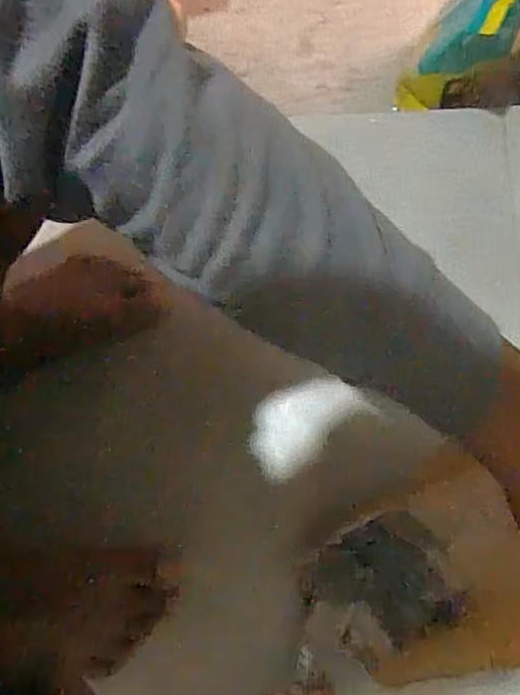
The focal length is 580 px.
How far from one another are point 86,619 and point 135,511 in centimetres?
8.4

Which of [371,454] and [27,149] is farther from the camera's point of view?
[371,454]

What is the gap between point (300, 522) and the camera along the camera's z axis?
51.5 cm

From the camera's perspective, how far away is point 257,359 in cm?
54.3

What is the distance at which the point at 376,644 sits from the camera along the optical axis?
445 mm

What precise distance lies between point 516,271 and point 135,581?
511 mm

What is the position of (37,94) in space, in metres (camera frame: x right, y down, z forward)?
(-0.066, -0.076, 0.177)

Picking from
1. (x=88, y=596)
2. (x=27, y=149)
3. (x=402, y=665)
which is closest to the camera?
(x=27, y=149)

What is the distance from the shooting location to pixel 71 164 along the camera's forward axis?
193mm

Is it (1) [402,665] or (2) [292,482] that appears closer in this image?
(1) [402,665]

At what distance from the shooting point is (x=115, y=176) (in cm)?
19.5

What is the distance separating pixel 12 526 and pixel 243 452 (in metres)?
0.189

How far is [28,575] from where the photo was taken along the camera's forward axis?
491 millimetres

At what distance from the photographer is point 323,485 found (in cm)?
52.0

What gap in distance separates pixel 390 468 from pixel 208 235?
0.365 m

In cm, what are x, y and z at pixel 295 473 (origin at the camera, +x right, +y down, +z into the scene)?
(3.4, 11.2, 52.6)

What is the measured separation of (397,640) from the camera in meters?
0.443

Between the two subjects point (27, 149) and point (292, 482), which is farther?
point (292, 482)

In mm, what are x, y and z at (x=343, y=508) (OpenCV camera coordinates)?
(75, 140, 512)

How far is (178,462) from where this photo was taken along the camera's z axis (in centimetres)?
53.2

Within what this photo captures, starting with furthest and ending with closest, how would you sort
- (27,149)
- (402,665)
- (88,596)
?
1. (88,596)
2. (402,665)
3. (27,149)

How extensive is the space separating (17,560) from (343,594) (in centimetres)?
25.6

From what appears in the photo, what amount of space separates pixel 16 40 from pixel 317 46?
0.551m
